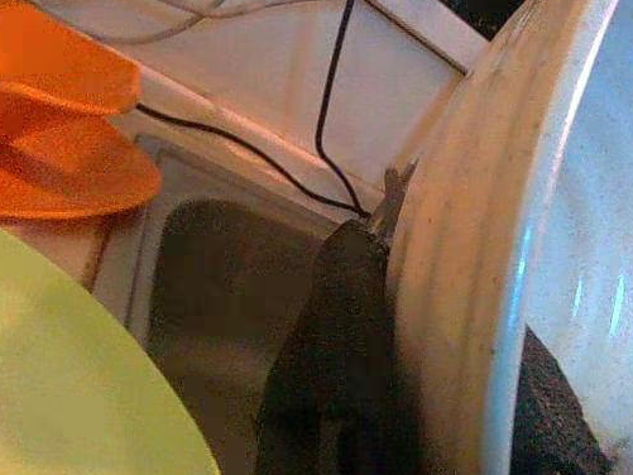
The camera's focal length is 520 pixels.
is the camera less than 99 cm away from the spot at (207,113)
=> yes
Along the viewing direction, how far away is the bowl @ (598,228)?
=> Maybe 14.2 cm.
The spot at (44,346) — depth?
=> That's 18.8 cm.
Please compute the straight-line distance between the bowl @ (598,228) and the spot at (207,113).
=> About 42.6 cm.
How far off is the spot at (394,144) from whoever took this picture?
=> The depth is 56.5 cm.
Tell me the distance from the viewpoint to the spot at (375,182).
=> Roughly 58.4 cm from the viewpoint.
